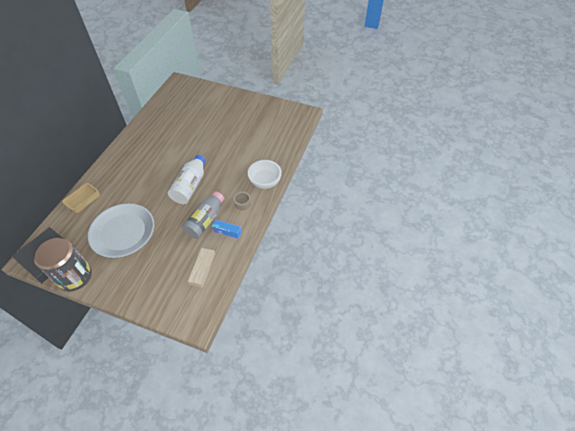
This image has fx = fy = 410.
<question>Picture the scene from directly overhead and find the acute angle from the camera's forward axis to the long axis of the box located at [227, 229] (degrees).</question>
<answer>72</answer>
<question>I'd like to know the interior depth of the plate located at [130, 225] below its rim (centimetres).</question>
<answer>1</answer>
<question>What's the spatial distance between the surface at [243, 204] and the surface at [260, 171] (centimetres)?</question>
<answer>13</answer>
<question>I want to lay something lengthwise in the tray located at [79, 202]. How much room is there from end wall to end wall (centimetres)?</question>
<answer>7</answer>
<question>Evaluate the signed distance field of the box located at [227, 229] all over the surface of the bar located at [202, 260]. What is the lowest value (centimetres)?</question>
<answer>5</answer>
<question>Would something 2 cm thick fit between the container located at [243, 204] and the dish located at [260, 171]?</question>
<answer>Yes.</answer>
